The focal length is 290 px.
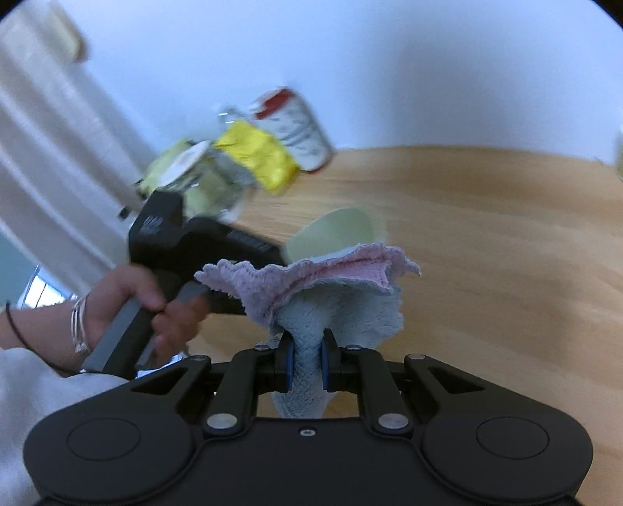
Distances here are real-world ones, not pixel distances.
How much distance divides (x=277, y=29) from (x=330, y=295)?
0.472m

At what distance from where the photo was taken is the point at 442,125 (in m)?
0.374

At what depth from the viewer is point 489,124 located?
31.9cm

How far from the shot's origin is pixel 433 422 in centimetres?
5.3

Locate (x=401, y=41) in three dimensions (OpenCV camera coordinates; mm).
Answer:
(111, -304, 280)

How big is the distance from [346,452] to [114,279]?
0.217 metres

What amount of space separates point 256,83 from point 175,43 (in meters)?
0.250

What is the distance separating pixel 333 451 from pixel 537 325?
0.890 ft

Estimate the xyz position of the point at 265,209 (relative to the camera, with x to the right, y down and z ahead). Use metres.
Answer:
(-0.113, -0.134, 0.613)

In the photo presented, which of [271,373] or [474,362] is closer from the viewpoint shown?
[271,373]

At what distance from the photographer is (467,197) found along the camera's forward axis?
0.348 meters

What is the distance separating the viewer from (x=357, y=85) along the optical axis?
1.288 ft

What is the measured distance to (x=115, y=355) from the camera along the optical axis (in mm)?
149

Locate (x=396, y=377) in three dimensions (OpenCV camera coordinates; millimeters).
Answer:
(25, 34, 86)

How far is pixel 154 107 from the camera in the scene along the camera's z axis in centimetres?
73.3

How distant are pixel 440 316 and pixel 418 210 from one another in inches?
6.63

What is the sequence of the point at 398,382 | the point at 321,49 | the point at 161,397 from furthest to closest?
the point at 321,49, the point at 398,382, the point at 161,397

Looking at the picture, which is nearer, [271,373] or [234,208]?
[271,373]

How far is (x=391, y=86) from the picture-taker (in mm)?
361

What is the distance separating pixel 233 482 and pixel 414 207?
1.349 feet

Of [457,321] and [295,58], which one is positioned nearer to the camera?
[457,321]

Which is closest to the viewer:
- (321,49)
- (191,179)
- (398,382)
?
(398,382)

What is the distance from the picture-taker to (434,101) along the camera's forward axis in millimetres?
342
